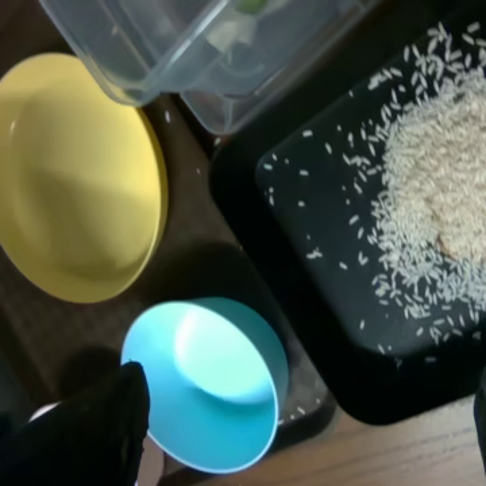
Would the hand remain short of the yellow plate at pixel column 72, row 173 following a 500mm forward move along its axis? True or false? false
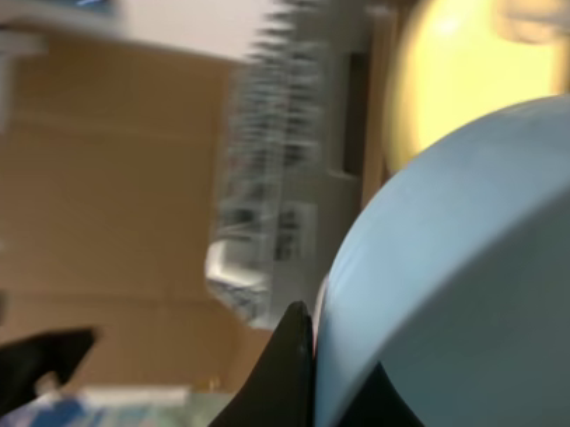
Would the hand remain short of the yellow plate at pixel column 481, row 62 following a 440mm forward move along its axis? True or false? false
